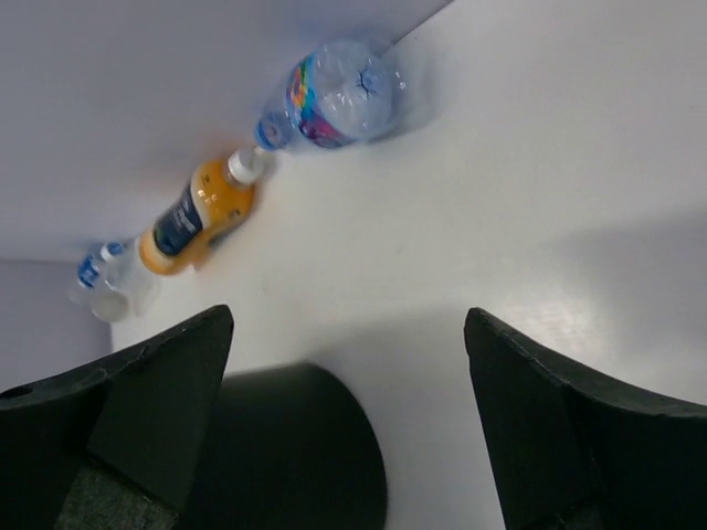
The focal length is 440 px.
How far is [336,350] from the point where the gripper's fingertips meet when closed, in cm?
22.0

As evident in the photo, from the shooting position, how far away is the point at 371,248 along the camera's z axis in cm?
33.2

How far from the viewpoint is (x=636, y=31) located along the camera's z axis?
0.205 meters

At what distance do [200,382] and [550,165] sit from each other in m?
0.205

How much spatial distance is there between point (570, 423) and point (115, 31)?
1.073 ft

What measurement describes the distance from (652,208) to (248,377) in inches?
10.93

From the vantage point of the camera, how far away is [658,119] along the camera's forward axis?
0.652 feet

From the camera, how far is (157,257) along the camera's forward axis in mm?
503

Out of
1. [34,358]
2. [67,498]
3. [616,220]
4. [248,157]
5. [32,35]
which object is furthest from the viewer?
[34,358]

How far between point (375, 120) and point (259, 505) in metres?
0.246

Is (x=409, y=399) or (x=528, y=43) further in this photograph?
(x=409, y=399)

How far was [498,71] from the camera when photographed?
0.844ft

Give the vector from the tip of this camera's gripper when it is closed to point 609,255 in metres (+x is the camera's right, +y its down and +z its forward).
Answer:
(0.128, -0.022, 0.065)

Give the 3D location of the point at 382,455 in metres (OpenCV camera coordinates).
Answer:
(0.015, 0.145, 0.324)

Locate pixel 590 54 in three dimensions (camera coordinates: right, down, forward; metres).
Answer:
(0.117, -0.106, 0.220)

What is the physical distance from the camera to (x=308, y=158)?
0.389 meters

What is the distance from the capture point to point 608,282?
0.214 m

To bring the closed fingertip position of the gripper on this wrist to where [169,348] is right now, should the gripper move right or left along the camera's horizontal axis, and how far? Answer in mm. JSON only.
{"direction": "left", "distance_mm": 42}

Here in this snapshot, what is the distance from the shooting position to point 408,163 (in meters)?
0.307

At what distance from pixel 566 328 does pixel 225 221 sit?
0.344 meters

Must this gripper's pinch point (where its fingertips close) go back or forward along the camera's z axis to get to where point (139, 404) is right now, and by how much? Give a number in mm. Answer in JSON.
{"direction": "back", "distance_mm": 57}

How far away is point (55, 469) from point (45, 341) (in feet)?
3.048

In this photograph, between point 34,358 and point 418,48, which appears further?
point 34,358

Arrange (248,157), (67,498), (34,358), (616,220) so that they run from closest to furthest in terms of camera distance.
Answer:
(67,498)
(616,220)
(248,157)
(34,358)

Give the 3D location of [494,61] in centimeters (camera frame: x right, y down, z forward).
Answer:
(7.9, -12.1, 25.9)

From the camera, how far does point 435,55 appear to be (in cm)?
29.0
